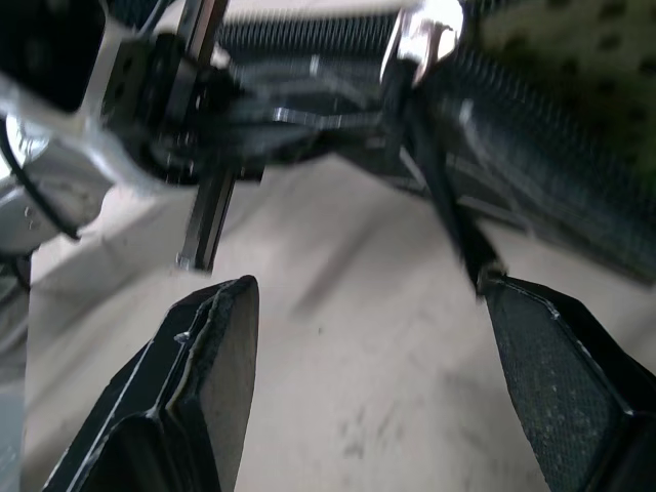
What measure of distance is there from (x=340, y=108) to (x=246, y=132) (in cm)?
4.5

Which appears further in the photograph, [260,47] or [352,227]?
[352,227]

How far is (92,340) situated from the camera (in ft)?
0.846

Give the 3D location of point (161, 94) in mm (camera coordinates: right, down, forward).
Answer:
(-54, -51, 136)

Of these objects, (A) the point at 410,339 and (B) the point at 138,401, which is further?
(A) the point at 410,339

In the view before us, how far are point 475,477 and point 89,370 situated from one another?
0.733ft

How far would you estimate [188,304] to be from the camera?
7.5cm

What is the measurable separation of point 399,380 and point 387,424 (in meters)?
0.017

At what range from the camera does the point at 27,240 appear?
0.245m

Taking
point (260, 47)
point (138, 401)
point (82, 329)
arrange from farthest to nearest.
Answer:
point (82, 329) → point (260, 47) → point (138, 401)

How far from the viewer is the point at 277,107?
0.117 m

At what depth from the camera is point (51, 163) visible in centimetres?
21.1

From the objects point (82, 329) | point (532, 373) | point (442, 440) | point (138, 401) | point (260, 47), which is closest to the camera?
point (138, 401)

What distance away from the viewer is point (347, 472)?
147mm

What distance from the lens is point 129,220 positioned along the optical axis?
1.017 feet

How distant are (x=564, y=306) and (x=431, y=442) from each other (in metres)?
0.088

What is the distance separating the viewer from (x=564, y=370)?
0.224 feet

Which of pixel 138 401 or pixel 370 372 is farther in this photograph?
pixel 370 372

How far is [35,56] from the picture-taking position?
11.9 cm

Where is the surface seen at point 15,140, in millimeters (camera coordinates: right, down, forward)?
(-158, -54, 207)

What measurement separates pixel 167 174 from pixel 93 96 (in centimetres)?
3.7

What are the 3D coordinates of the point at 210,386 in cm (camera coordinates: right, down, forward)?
(-1.7, 2.2, 6.2)

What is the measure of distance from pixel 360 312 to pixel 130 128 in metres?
0.114
